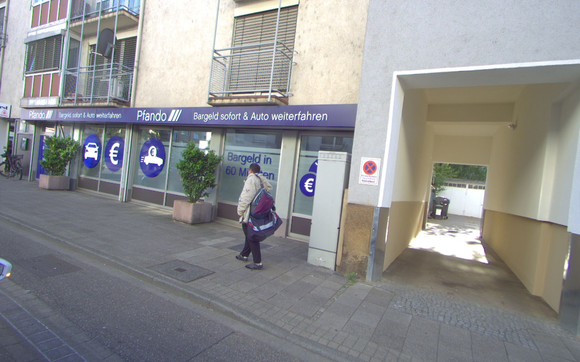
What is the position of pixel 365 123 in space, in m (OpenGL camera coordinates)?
(1.17, 0.99, -4.67)

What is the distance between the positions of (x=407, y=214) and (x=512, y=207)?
2.46 m

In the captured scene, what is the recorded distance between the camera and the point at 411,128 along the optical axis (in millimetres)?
6416

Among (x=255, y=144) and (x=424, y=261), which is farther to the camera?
(x=255, y=144)

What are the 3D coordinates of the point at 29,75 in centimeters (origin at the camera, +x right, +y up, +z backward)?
(-1042, 435, -1188)

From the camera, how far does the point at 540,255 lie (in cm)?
495

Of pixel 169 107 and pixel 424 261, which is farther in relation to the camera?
pixel 169 107

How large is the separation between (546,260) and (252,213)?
485 centimetres

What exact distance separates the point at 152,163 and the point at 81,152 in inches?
159

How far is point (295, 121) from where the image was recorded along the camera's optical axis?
631 cm

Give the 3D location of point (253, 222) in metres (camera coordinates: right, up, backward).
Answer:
(-0.55, -0.47, -4.38)

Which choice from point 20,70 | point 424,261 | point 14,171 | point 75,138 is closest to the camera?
point 424,261

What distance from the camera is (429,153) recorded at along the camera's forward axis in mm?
11623

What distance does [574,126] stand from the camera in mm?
4225

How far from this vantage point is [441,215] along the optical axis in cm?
1941

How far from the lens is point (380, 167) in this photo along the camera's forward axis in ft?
15.0

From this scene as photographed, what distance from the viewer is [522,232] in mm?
6271

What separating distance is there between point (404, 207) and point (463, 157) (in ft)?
27.0

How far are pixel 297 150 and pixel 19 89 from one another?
1467cm

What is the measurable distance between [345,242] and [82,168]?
11.4 m

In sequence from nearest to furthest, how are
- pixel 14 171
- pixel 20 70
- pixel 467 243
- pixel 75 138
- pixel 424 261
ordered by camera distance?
pixel 424 261, pixel 467 243, pixel 75 138, pixel 14 171, pixel 20 70

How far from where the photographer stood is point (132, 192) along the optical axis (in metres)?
9.69

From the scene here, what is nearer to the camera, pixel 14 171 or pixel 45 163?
pixel 45 163
